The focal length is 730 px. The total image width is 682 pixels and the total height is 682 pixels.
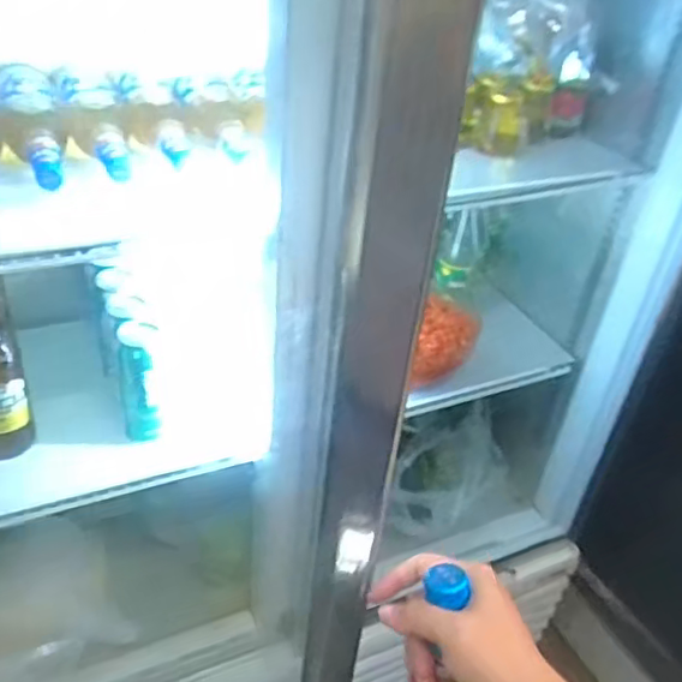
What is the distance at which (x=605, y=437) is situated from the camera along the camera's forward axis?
1.249 meters

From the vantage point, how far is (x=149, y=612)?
46.90 inches

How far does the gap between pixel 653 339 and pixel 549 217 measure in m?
0.260

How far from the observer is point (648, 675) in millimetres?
1451

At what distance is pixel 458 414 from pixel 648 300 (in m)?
0.457

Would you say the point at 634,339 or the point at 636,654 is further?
the point at 636,654

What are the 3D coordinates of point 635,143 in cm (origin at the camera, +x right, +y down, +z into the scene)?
(42.3, -28.3, 104.0)

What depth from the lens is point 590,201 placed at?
1.136 m

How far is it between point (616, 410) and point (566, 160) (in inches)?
16.58

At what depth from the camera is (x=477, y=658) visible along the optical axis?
42.7cm

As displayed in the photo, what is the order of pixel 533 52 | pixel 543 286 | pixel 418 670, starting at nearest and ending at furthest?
pixel 418 670, pixel 533 52, pixel 543 286

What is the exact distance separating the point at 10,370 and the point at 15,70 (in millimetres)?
382

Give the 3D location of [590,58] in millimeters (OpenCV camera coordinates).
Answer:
(345, -391, 1003)

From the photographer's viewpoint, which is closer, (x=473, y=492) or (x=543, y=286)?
(x=543, y=286)

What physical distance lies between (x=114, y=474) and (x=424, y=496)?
0.551 metres

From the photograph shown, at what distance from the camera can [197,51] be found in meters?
1.065

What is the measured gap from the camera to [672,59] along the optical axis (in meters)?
0.957

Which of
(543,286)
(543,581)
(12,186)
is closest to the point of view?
(12,186)

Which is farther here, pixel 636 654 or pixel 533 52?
pixel 636 654

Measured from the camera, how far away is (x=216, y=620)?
121.0 centimetres

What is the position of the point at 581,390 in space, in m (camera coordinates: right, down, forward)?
(0.417, 0.086, 1.257)

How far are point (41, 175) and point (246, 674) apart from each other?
2.439ft

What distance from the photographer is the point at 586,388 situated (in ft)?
4.086
